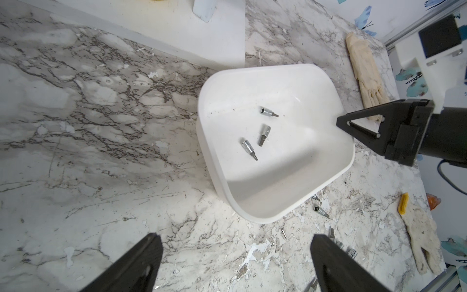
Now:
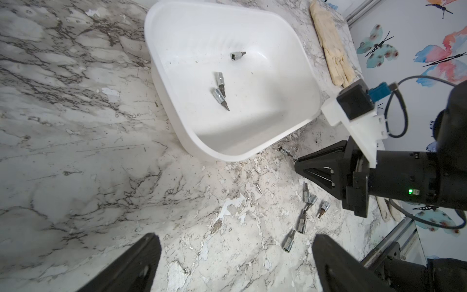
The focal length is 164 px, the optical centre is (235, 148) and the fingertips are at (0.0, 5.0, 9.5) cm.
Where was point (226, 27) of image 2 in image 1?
[263, 81]
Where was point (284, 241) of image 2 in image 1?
[306, 290]
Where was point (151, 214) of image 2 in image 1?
[187, 258]
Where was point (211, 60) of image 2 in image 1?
[246, 106]
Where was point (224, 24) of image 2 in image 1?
[262, 79]
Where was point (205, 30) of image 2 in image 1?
[245, 86]
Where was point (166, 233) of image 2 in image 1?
[198, 276]
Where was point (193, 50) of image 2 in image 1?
[232, 100]
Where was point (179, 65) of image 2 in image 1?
[219, 114]
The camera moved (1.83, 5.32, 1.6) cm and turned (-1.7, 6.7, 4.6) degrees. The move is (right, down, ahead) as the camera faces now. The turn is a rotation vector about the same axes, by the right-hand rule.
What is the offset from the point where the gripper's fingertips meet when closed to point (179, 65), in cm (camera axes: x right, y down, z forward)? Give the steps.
Match in image 1: (219, 114)
Lens distortion: small
With the camera's turn undone = (219, 114) rotated by (1.7, -6.7, -4.6) degrees = (196, 110)
Shift in y = 110 - 65 = 45 px
Pixels from centre = 110 - 148 = -38 px
Depth = (focal length · move down - pixels from centre · move ahead) / shift = (164 · 5.32 - (-38) · 1.6) / 45 = (872.48 - (-60.8)) / 45 = 933.28 / 45 = 20.7 cm
Right of the camera ≈ -7.1 cm
Down from the camera ≈ -9.9 cm
From the fingertips = (right, down, depth) - fingertips = (-7.1, -9.9, 20.7) - (0.0, 5.0, 9.5) = (-7.1, -14.9, 11.2) cm
If I closed now, would that point be between the fingertips? no
